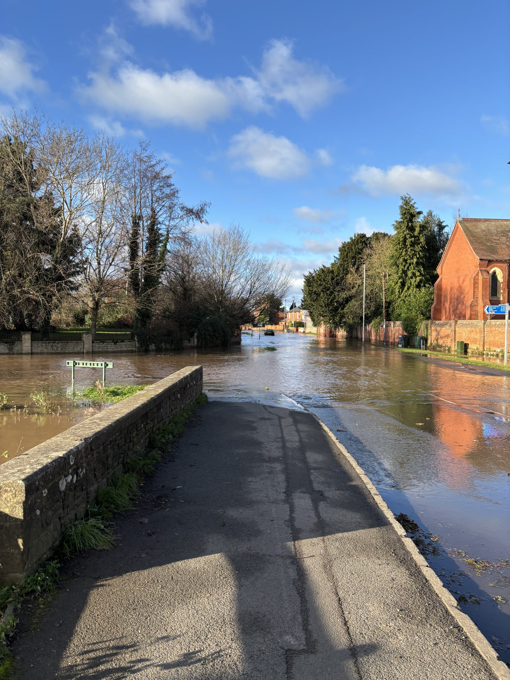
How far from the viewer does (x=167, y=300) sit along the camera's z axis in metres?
38.2

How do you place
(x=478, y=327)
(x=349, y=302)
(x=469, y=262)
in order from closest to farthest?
1. (x=478, y=327)
2. (x=469, y=262)
3. (x=349, y=302)

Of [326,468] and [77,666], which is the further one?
[326,468]

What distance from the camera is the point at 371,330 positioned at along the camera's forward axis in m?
54.1

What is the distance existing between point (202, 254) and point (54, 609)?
45.2m

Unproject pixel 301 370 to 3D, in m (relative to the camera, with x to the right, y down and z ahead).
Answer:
(2.15, 1.41, 22.58)

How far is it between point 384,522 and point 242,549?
1559mm

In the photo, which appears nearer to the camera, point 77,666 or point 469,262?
point 77,666

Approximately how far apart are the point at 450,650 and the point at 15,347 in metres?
31.7

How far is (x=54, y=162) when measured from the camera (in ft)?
94.1

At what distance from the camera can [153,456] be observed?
657cm

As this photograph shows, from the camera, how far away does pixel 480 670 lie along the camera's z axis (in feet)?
8.92

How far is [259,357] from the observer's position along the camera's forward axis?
3145 centimetres

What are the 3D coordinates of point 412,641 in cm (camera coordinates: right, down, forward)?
(95, 182, 297)

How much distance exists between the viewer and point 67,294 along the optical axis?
30422mm

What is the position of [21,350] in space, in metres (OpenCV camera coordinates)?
(-14.39, 0.63, 30.34)

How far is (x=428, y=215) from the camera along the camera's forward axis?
59.4 meters

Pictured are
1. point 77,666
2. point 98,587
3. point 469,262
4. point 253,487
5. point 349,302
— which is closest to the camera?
point 77,666

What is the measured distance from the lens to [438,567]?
4.38 m

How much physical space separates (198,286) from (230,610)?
4129cm

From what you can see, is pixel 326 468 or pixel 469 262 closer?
pixel 326 468

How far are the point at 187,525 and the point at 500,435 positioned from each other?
292 inches

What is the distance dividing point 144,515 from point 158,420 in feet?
9.89
